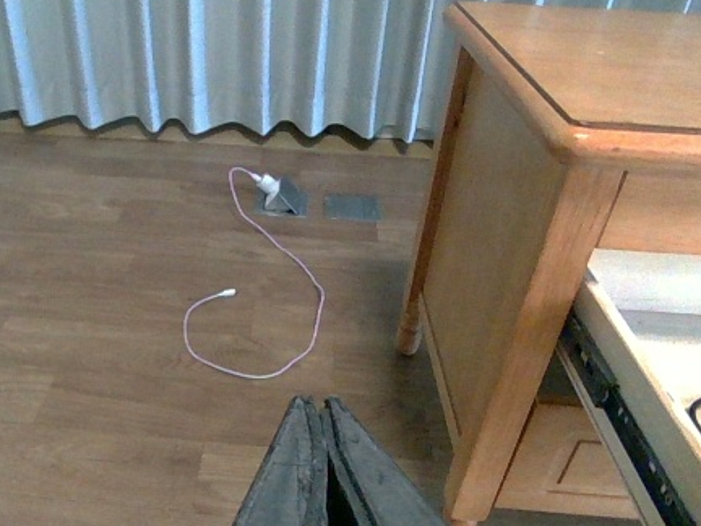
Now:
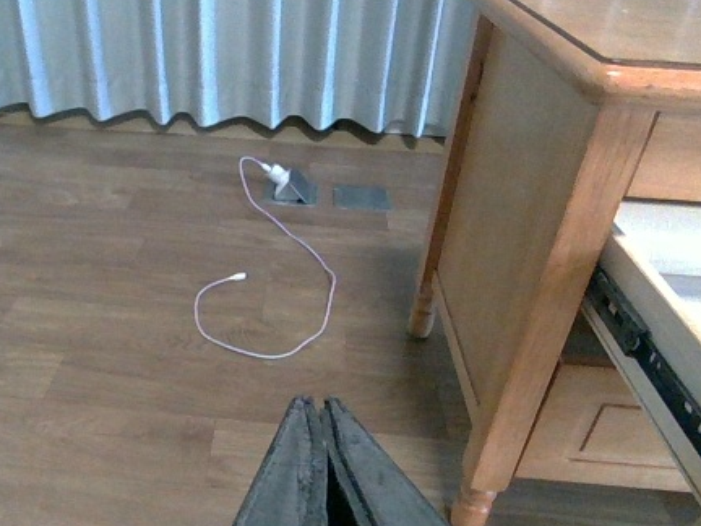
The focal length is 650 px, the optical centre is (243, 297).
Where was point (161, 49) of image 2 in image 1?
[151, 57]
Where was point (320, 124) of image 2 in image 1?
[311, 130]
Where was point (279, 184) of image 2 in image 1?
[270, 194]
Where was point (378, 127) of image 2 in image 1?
[369, 133]
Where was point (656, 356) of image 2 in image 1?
[623, 410]
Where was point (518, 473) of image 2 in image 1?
[497, 503]
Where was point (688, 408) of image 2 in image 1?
[652, 467]
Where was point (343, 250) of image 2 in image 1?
[332, 263]
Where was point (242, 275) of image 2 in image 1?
[232, 291]
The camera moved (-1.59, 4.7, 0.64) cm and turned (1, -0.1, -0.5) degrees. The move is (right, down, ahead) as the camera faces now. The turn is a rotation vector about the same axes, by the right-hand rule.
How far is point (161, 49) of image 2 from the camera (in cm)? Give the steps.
Same point in image 1: (151, 57)
Lens distortion: small
Without the rotation = (151, 57) rotated by (-1, 0.1, 0.5) degrees = (155, 69)
Parallax in y = 69 - 49 = 20 px
Pixels from centre = 69 - 297 = -228 px
Depth = (focal length · move down - pixels from centre · move ahead) / parallax = (650 · 4.7 - (-228) · 0.64) / 20 = (3055 - (-145.92)) / 20 = 3200.92 / 20 = 160.0 cm
